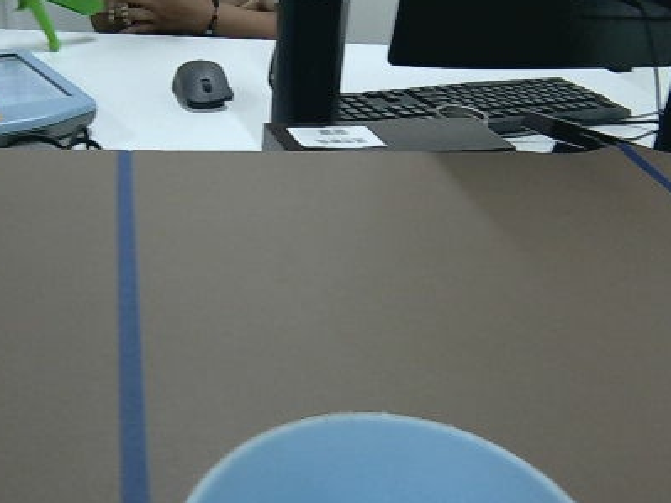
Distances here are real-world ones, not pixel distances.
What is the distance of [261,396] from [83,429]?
0.075 m

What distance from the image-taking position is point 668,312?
0.440 metres

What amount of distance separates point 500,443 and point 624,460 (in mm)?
52

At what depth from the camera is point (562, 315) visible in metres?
0.425

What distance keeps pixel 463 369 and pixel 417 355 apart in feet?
0.072

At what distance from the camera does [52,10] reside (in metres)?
1.112

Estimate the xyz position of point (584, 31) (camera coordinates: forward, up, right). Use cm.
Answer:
(73.2, 20.6, 23.2)

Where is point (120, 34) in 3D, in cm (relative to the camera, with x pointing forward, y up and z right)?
(113.8, 32.4, -32.1)

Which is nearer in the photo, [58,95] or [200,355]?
[200,355]

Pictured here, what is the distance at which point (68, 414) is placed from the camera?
31.1 centimetres

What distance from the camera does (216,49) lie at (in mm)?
1123

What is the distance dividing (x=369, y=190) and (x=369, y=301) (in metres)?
0.137

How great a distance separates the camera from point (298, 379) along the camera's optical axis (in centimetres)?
34.9

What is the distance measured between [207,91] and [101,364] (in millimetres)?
622

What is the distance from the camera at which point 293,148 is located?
25.71 inches

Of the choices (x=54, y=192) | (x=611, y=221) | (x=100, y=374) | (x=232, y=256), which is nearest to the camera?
(x=100, y=374)

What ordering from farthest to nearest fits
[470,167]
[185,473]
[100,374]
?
[470,167] > [100,374] > [185,473]

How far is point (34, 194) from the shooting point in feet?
1.537

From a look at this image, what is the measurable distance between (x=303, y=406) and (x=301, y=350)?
39 mm

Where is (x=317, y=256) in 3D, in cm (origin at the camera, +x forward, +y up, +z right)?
(44.6, -0.3, -1.1)

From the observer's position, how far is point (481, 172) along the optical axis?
0.582 metres

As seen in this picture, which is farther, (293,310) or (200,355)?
(293,310)

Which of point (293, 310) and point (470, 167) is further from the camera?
point (470, 167)
